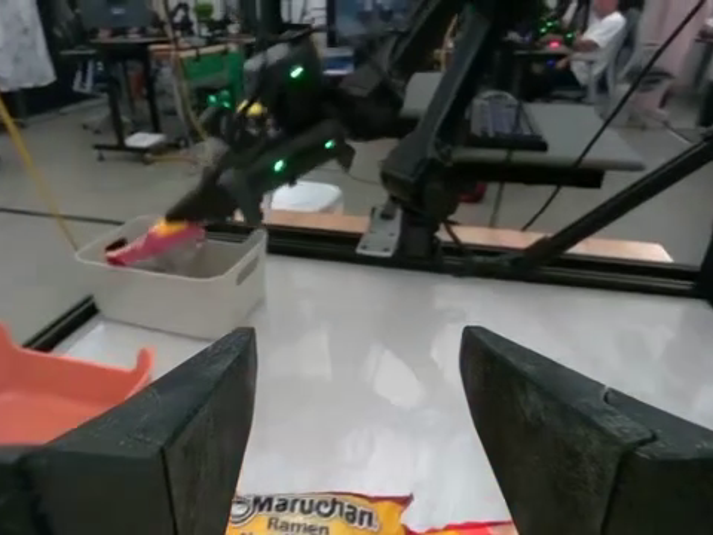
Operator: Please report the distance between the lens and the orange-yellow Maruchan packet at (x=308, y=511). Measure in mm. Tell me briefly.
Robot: The camera sees the orange-yellow Maruchan packet at (x=308, y=511) at a depth of 295 millimeters.
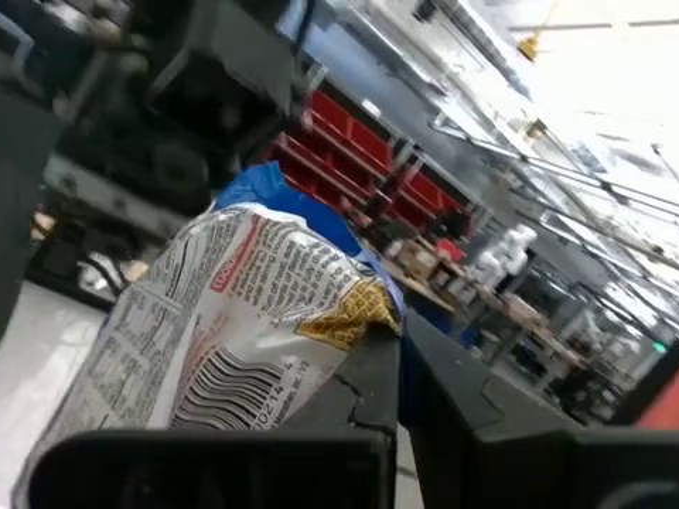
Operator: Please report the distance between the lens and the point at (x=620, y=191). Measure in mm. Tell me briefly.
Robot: The camera sees the point at (x=620, y=191) at a depth of 4658 millimeters.
